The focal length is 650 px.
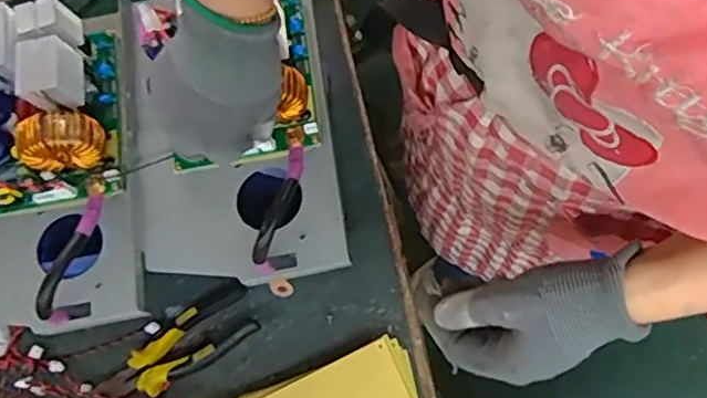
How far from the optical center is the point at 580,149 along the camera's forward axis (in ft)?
1.02

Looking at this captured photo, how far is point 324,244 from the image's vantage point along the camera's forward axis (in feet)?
1.76

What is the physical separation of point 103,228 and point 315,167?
0.18 m

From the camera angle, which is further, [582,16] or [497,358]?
[497,358]

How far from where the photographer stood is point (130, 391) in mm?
605

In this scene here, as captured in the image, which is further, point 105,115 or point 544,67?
point 105,115

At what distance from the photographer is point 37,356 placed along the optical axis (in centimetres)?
63.6

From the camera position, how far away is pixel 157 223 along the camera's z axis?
1.861 ft

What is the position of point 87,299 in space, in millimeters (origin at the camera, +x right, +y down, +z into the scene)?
(-206, 79, 561)

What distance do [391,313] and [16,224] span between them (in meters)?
0.32

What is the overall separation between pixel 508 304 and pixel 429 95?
161 mm

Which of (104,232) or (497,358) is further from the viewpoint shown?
(104,232)

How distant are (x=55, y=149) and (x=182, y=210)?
0.10m

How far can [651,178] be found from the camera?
0.926 ft

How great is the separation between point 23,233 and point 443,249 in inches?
15.66

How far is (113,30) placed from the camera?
2.039ft

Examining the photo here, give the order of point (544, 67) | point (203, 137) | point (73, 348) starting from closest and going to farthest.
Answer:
point (544, 67) < point (203, 137) < point (73, 348)

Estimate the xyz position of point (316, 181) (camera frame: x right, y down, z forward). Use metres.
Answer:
(-0.028, -0.014, 0.548)

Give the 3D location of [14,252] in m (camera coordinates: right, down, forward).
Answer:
(-0.272, 0.044, 0.588)

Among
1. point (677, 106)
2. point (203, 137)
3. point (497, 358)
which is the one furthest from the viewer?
point (203, 137)

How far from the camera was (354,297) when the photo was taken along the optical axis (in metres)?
0.60

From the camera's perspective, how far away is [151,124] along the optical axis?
1.938ft

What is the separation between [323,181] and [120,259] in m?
0.17
